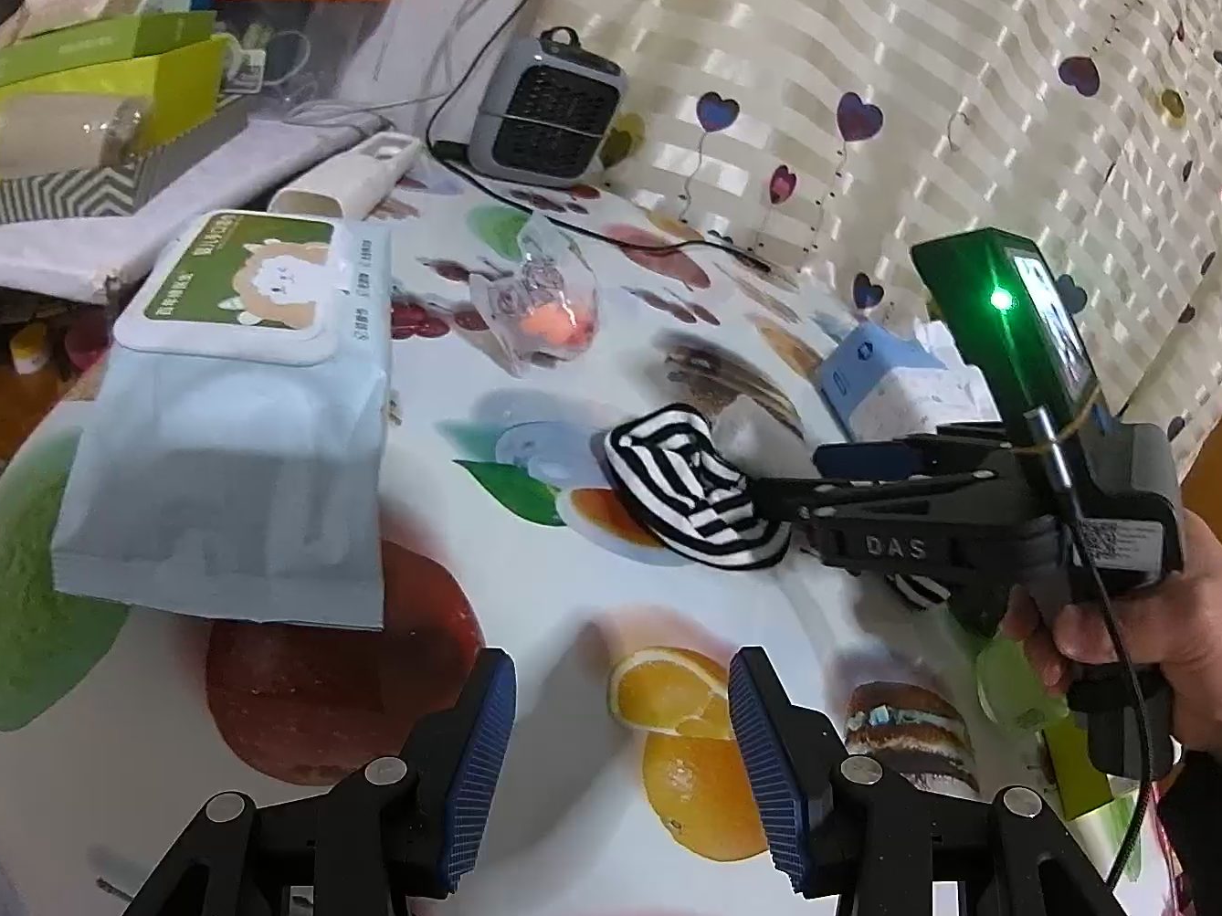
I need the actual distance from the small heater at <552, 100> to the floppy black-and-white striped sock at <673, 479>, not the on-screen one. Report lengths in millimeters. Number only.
361

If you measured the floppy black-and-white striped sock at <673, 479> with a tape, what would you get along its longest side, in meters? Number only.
0.076

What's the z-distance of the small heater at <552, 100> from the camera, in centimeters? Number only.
36.5

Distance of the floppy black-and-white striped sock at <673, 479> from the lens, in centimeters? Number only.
22.3

